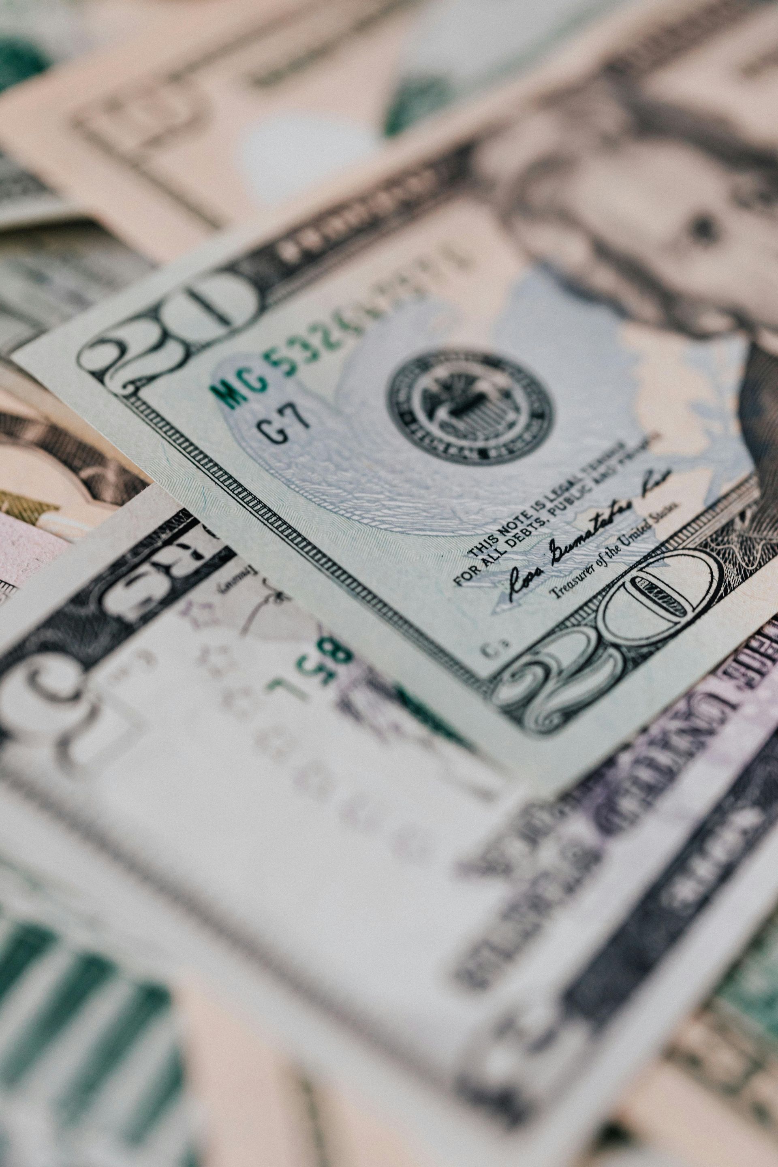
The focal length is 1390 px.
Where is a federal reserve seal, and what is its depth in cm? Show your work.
Location: (469, 406)
Edges: (389, 390), (552, 423)
Span in the image = sqrt((552 - 389)^2 + (423 - 390)^2) = 166 px
True span ≈ 1.6 cm
Depth = focal length * true span / span in the image = 1390 * 1.6 / 166 = 13.4 cm
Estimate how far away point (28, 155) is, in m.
0.151
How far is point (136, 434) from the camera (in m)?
0.125
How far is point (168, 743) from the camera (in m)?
0.114
